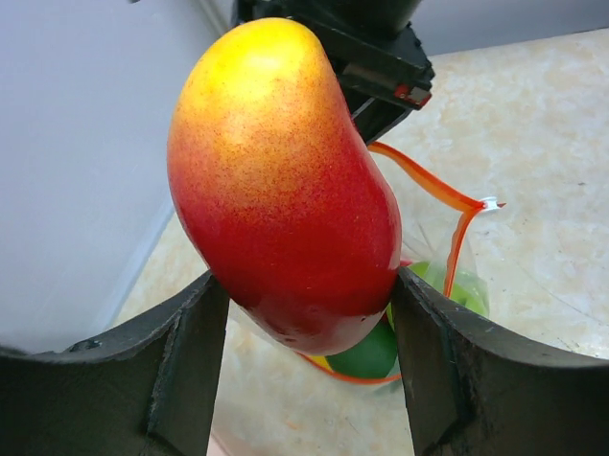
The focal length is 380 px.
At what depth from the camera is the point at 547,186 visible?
0.431 metres

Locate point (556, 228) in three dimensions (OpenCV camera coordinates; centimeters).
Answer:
(27.5, 0.1, 40.1)

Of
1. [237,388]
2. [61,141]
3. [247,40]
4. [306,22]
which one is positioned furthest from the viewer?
[61,141]

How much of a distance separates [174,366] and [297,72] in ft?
0.248

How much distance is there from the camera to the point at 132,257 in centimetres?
65.6

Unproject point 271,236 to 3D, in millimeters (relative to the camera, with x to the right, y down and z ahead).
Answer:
(-9, 2, 98)

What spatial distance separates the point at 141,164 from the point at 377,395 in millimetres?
548

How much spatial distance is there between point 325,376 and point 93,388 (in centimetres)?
38.9

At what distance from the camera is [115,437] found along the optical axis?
66 mm

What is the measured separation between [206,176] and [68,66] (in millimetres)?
612

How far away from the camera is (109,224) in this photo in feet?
2.049

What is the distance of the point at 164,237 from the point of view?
2.170ft

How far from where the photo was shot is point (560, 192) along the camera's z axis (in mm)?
421

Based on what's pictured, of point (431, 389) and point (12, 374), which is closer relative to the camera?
point (12, 374)

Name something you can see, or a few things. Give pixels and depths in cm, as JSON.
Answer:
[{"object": "red-and-yellow toy mango", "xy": [281, 180], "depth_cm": 9.3}]

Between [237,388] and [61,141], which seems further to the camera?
[61,141]

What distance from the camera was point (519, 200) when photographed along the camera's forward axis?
17.13 inches

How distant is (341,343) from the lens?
0.135 metres
